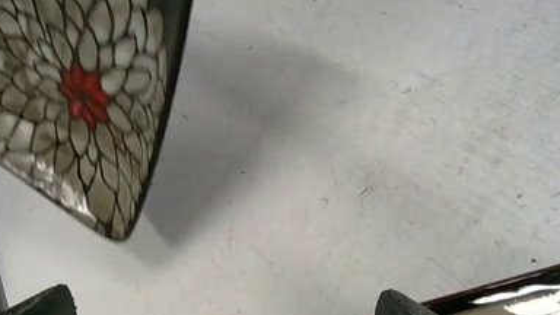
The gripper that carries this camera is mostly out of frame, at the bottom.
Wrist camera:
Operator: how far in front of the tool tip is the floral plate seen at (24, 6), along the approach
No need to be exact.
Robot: 145 mm
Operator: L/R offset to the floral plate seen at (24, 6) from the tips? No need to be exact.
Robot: left 89 mm
